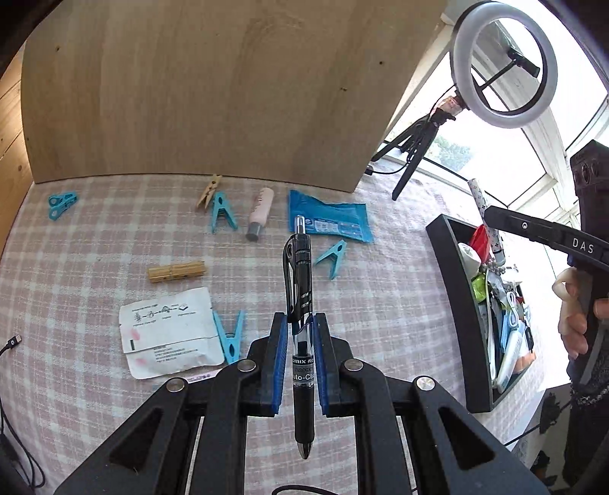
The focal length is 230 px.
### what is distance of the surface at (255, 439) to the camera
Depth: 166mm.

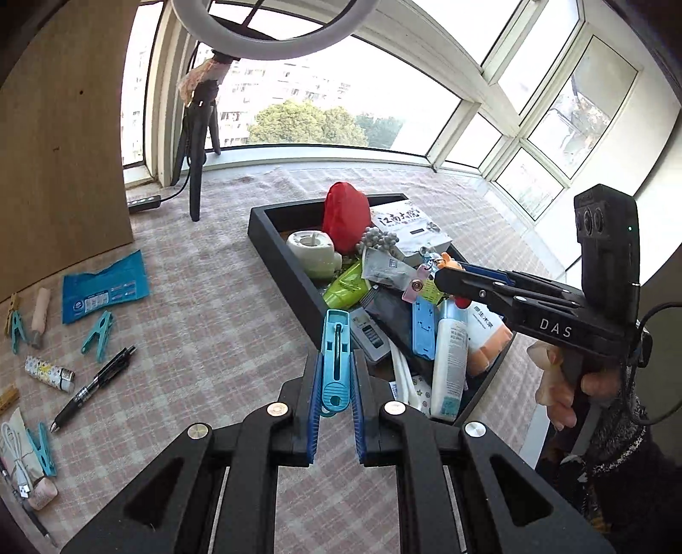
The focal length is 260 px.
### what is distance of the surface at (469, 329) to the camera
Depth: 309mm.

